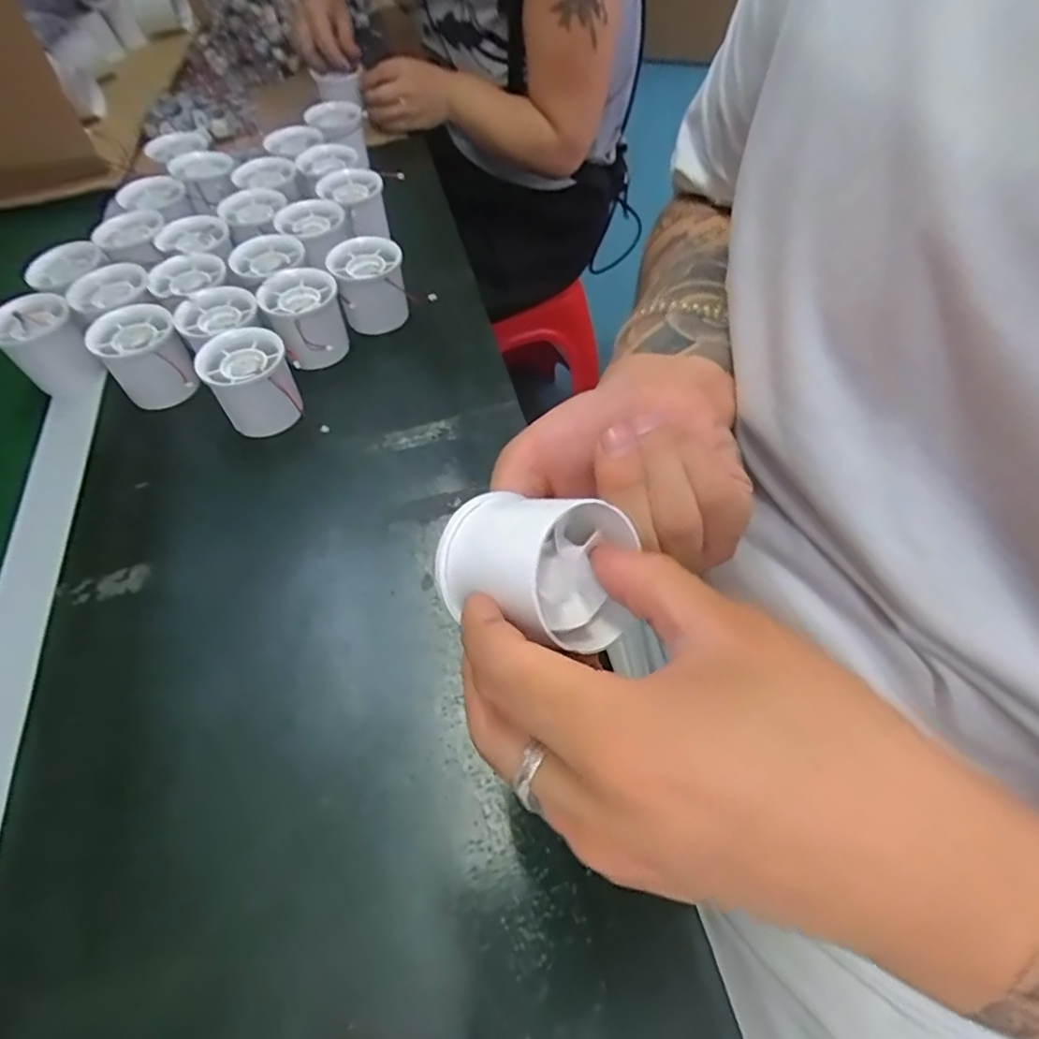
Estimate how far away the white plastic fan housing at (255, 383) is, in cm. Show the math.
Endpoints: (231, 330), (267, 438)
Physical span ≈ 7.9 cm
Span in pixels = √((267 - 231)² + (438 - 330)²) = 114 px
Focal length ≈ 610 px
Distance from the camera = focal length · physical span / span in pixels = 610 · 7.9 / 114 = 42.3 cm
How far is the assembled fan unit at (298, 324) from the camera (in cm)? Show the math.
Endpoints: (288, 268), (322, 369)
Physical span ≈ 8.2 cm
Span in pixels = √((322 - 288)² + (369 - 268)²) = 107 px
Distance from the camera = focal length · physical span / span in pixels = 610 · 8.2 / 107 = 46.7 cm
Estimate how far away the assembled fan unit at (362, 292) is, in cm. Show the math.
Endpoints: (367, 236), (367, 335)
Physical span ≈ 8.0 cm
Span in pixels = 335 - 236 = 99 px
Distance from the camera = focal length · physical span / span in pixels = 610 · 8.0 / 99 = 49.3 cm
